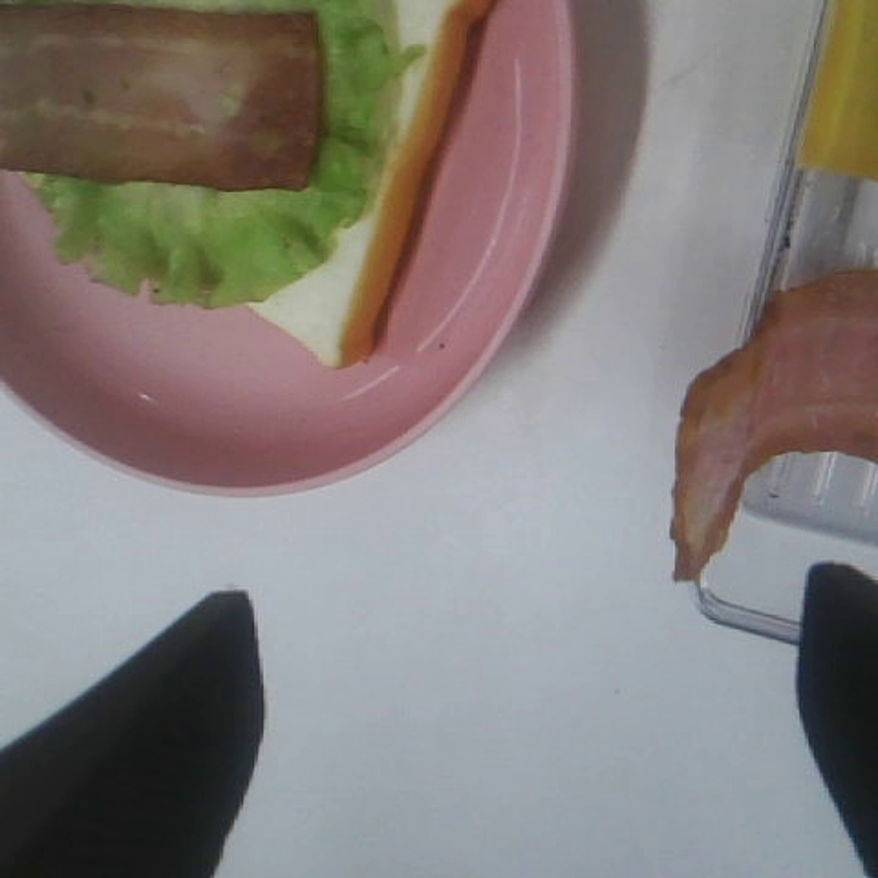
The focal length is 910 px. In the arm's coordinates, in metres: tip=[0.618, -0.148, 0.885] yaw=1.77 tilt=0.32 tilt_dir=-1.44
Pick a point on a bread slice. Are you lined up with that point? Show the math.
Bread slice: pixel (326, 310)
Where the gripper would land: (664, 358)
Error right in the picture ≈ -0.086 m
Error up in the picture ≈ 0.012 m
Picture right, in the arm's axes = (cos(yaw), sin(yaw)) = (cos(1.77), sin(1.77)) = (-0.198, 0.980)
Picture up, in the arm's axes = (-sin(yaw), cos(yaw)) = (-0.980, -0.198)
Move = error right * picture right + error up * picture up = -0.086 * (-0.198, 0.980) + 0.012 * (-0.980, -0.198) = (0.005, -0.087) m
Goal = tip + move = (0.618, -0.148) + (0.005, -0.087) = (0.623, -0.235) m
Distance to move = sqrt(0.005^2 + (-0.087)^2) = 0.087 m
Lined up (within 0.02 m)? 0.087 >= 0.02, so no
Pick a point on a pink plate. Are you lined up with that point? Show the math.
Pink plate: pixel (196, 397)
Where the gripper would land: (664, 358)
Error right in the picture ≈ -0.138 m
Error up in the picture ≈ -0.022 m
Picture right, in the arm's axes = (cos(yaw), sin(yaw)) = (cos(1.77), sin(1.77)) = (-0.198, 0.980)
Picture up, in the arm's axes = (-sin(yaw), cos(yaw)) = (-0.980, -0.198)
Move = error right * picture right + error up * picture up = -0.138 * (-0.198, 0.980) + (-0.022) * (-0.980, -0.198) = (0.049, -0.131) m
Goal = tip + move = (0.618, -0.148) + (0.049, -0.131) = (0.667, -0.279) m
Distance to move = sqrt(0.049^2 + (-0.131)^2) = 0.140 m
Lined up (within 0.02 m)? 0.140 >= 0.02, so no
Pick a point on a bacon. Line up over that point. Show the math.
Bacon: pixel (99, 92)
Where the gripper would land: (664, 358)
Error right in the picture ≈ -0.147 m
Error up in the picture ≈ 0.065 m
Picture right, in the arm's axes = (cos(yaw), sin(yaw)) = (cos(1.77), sin(1.77)) = (-0.198, 0.980)
Picture up, in the arm's axes = (-sin(yaw), cos(yaw)) = (-0.980, -0.198)
Move = error right * picture right + error up * picture up = -0.147 * (-0.198, 0.980) + 0.065 * (-0.980, -0.198) = (-0.035, -0.157) m
Goal = tip + move = (0.618, -0.148) + (-0.035, -0.157) = (0.583, -0.305) m
Distance to move = sqrt((-0.035)^2 + (-0.157)^2) = 0.161 m
Already lined up (within 0.02 m)? 0.161 >= 0.02, so no
